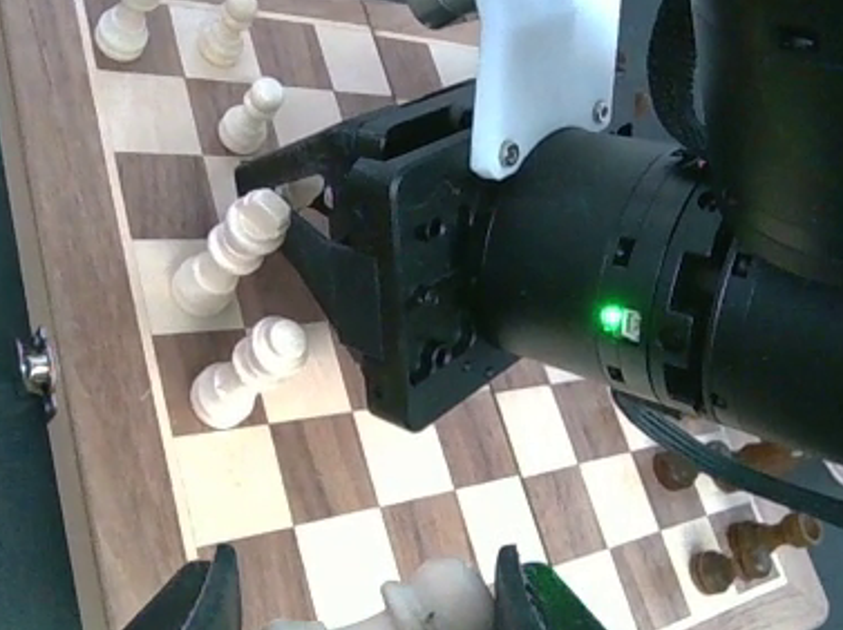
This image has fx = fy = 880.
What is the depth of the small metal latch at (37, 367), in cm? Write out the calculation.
Real size ≈ 2.3 cm
Edge pixels: (30, 338), (50, 418)
Apparent size = √((50 − 30)² + (418 − 338)²) = 82 px
Distance = focal length × real size / apparent size = 880 × 2.3 / 82 = 24.7 cm
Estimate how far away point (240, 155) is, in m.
0.294
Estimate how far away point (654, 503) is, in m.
0.326
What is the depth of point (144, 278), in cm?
25.7
